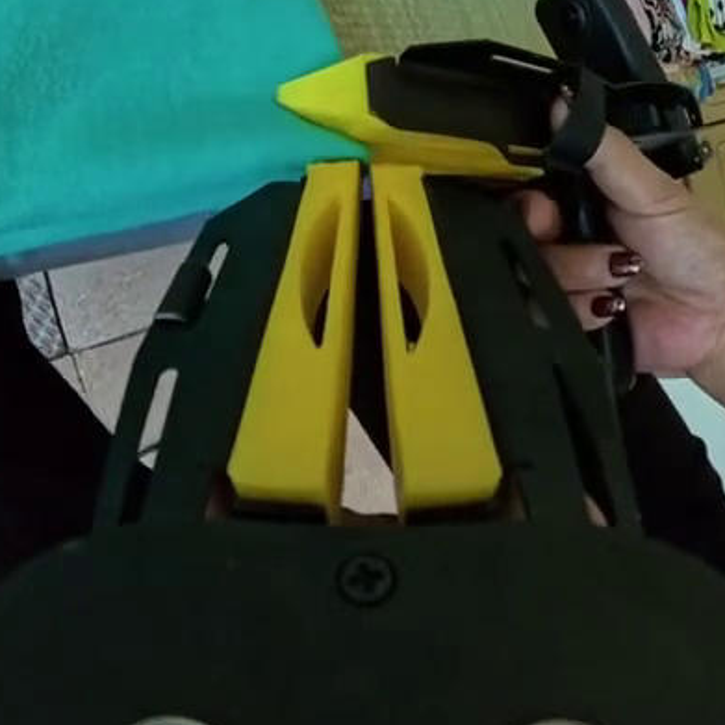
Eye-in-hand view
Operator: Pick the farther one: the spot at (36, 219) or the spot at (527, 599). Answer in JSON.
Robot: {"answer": "spot at (36, 219)"}
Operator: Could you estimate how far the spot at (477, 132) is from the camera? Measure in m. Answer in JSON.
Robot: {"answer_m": 0.145}
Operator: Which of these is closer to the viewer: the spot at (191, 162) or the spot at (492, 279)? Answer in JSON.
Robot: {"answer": "spot at (492, 279)"}
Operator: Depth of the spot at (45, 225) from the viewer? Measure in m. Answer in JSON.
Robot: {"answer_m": 0.130}
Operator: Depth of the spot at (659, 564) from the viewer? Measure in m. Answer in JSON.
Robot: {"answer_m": 0.057}
